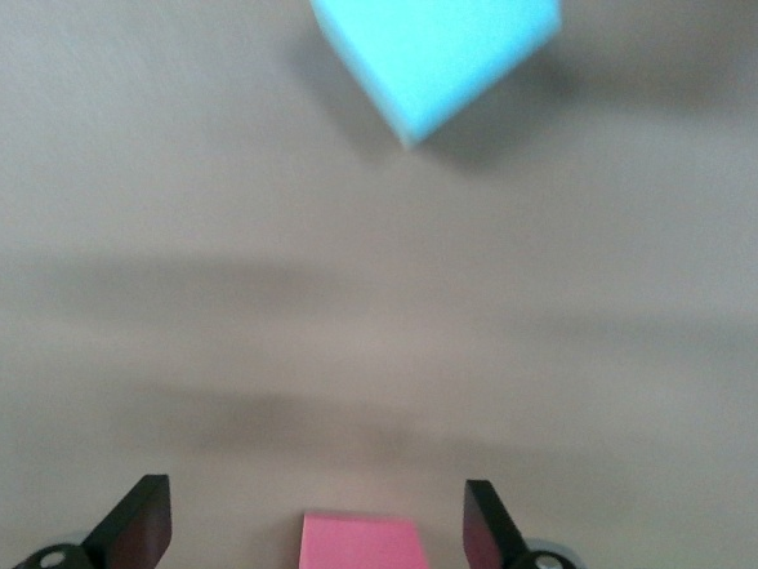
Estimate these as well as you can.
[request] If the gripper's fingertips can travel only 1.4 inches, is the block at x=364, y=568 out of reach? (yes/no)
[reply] Yes.
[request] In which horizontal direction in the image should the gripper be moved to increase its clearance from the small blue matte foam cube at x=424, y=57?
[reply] Left.
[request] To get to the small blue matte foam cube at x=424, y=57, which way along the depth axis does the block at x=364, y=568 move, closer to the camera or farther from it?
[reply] Closer.
